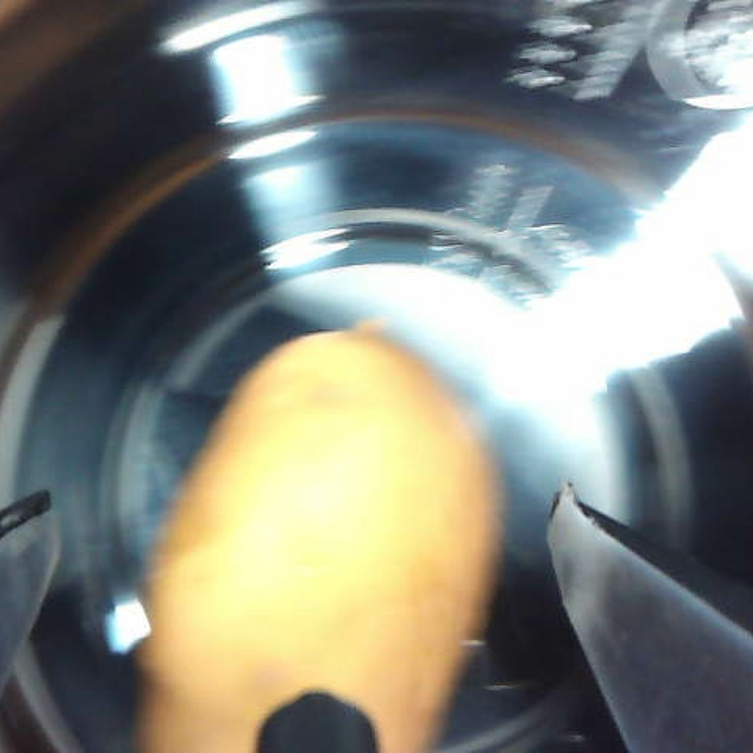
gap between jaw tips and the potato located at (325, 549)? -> 2.3 cm.
